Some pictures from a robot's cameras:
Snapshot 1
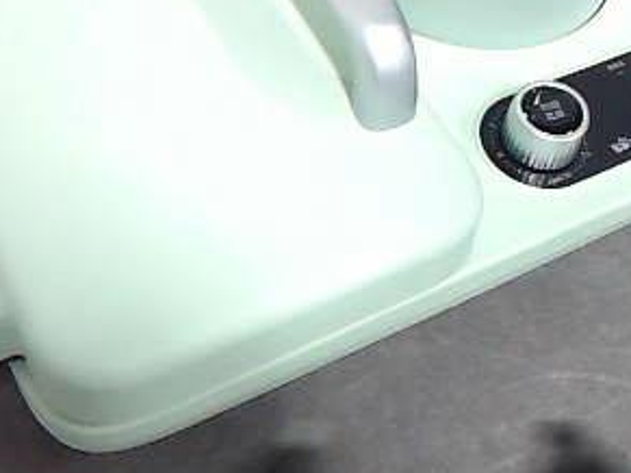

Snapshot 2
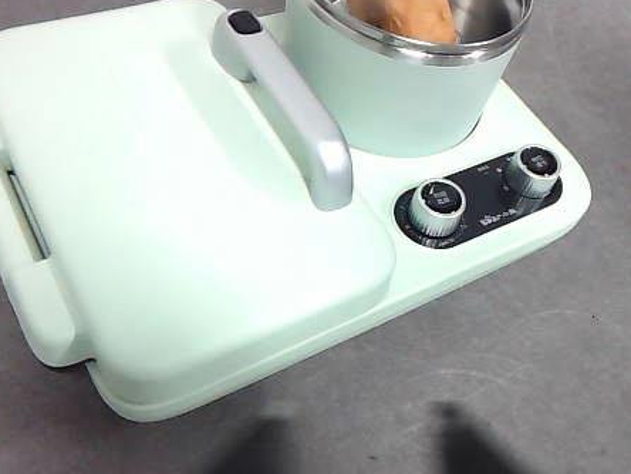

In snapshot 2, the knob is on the right.
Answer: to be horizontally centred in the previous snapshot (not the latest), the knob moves left.
